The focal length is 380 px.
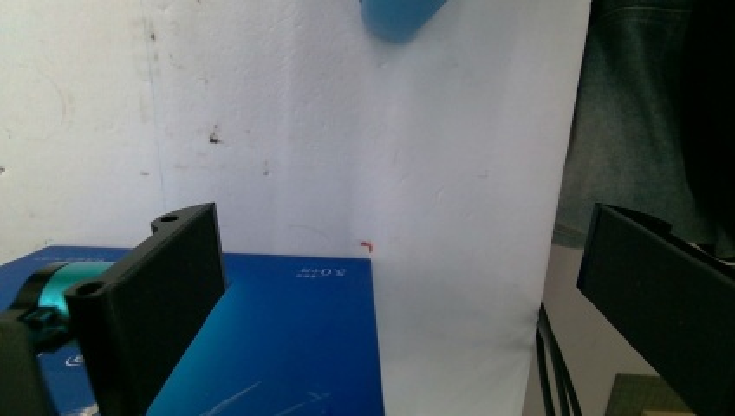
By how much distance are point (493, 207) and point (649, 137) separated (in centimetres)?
18.5

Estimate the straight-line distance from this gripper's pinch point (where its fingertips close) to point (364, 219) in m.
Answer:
0.172

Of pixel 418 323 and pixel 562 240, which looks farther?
pixel 562 240

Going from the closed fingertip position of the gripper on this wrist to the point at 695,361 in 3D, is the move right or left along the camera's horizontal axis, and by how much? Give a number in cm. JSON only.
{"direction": "right", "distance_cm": 4.9}

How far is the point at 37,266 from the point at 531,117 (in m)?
0.353

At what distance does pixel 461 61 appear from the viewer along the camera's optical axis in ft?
0.848

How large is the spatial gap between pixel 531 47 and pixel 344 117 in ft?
0.451

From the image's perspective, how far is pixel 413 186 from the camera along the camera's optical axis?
280 millimetres

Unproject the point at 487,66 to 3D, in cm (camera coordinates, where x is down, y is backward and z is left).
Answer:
(-9.8, -26.0, -8.3)

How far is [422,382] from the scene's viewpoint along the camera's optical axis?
32.3 cm

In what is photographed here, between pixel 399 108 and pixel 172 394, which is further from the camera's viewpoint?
pixel 399 108

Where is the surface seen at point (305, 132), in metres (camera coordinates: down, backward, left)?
(-0.054, -0.267, 0.044)

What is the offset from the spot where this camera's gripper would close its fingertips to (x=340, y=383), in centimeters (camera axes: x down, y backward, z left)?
(6.8, -4.7, 2.1)

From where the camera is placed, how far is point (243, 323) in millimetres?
200

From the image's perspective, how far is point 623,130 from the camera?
35.1 cm

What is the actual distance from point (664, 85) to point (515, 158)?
7.34 inches

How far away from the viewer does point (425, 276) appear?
298mm

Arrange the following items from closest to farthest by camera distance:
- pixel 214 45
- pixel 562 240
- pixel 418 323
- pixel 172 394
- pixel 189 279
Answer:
pixel 189 279
pixel 172 394
pixel 214 45
pixel 418 323
pixel 562 240

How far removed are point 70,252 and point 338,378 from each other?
9.24 inches

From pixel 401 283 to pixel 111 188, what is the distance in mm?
227

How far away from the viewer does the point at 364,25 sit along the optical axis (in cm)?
25.1

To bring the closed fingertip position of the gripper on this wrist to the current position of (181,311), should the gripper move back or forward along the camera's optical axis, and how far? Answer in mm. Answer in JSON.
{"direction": "back", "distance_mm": 32}

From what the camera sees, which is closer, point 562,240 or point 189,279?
point 189,279

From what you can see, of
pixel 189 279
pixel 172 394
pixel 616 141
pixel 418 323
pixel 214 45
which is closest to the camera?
pixel 189 279

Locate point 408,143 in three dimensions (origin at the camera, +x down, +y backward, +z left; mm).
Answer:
(-47, -271, -29)

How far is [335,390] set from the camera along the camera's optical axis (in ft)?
0.513

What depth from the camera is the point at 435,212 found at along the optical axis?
28.5 cm
